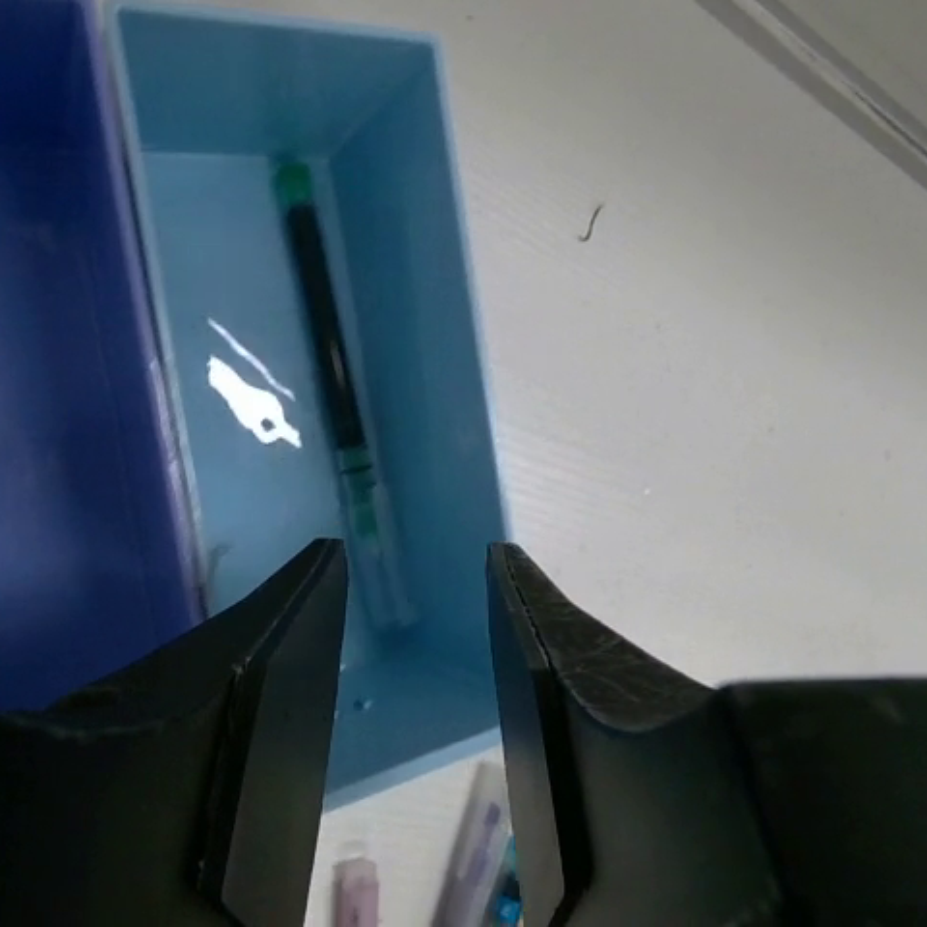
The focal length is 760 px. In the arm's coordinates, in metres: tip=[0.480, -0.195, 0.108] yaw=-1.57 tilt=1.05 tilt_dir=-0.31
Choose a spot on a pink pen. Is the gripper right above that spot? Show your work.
Pink pen: at (354, 873)
Spot straight below the gripper: (284, 550)
Gap right in the picture ≈ 0.025 m
Gap up in the picture ≈ -0.101 m
Picture right, in the arm's axes = (cos(yaw), sin(yaw)) = (cos(-1.57), sin(-1.57)) = (0.001, -1.000)
Picture up, in the arm's axes = (-sin(yaw), cos(yaw)) = (1.000, 0.001)
Move = gap right × picture right + gap up × picture up = 0.025 × (0.001, -1.000) + (-0.101) × (1.000, 0.001) = (-0.101, -0.025) m
New position = tip + move = (0.480, -0.195) + (-0.101, -0.025) = (0.379, -0.220) m
Distance to move = √((-0.101)² + (-0.025)²) = 0.104 m
Lined up (within 0.02 m)? 0.104 ≥ 0.02, so no
